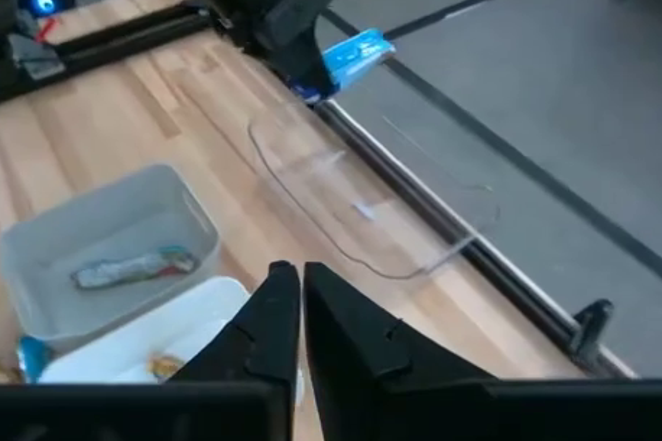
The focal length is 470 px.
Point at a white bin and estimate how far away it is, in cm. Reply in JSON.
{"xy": [140, 216], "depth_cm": 56.0}
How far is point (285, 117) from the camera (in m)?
0.697
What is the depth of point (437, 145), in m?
1.872
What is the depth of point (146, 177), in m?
0.524
